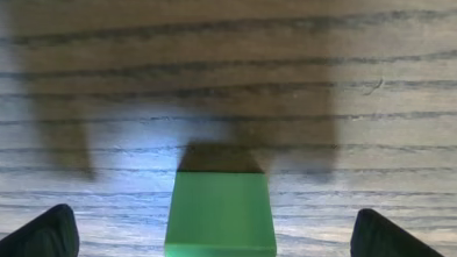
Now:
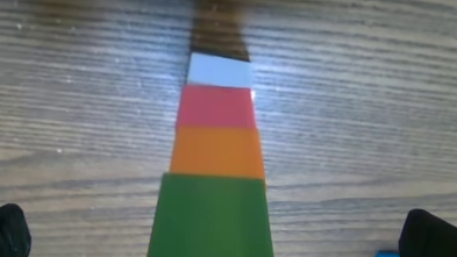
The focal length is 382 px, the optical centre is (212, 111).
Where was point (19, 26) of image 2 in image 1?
out of view
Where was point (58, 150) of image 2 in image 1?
out of view
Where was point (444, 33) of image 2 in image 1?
out of view
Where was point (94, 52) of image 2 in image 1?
out of view
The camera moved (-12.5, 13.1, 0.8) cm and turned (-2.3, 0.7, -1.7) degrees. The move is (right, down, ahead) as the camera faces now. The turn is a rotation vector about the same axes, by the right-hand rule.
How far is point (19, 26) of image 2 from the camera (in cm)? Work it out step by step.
In image 1: out of view, so can't triangulate
Depth ≈ 15.7 cm
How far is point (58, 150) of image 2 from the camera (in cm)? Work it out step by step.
In image 1: out of view, so can't triangulate
Depth ≈ 19.0 cm
